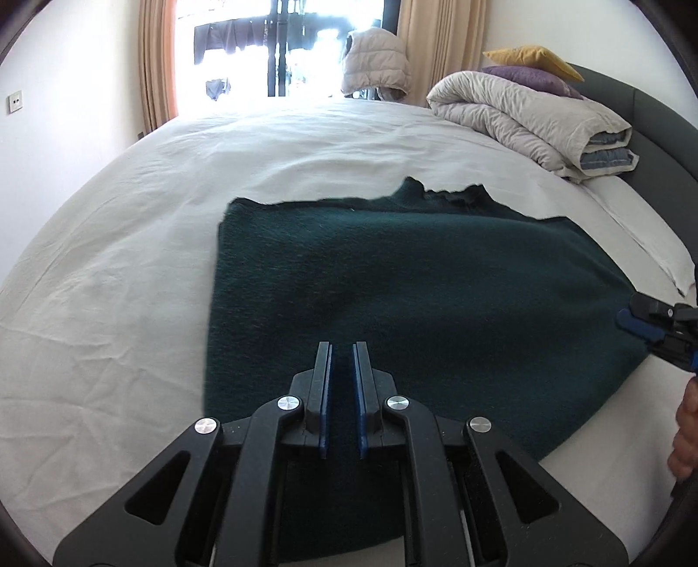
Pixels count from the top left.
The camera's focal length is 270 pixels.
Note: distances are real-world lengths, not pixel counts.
Q1. Please compute the straight-line distance between the spot at pixel (460,245) and the spot at pixel (393,281).
A1. ~8.5 cm.

Q2. Where in the image do you see the rolled grey duvet, and how far from the camera (in centimetres)?
A2. (532,118), 66.6 cm

Q3. Give a pixel on the white bed sheet, and its distance along the optical axis in centimetres.
A3. (131,271), 18.2 cm

Q4. Camera distance of the spot at pixel (262,437)?
A4. ~6.0 cm.

Q5. Can you see a dark green knitted sweater?
A5. Yes.

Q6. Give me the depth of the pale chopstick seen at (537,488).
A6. There isn't a pale chopstick in this view.

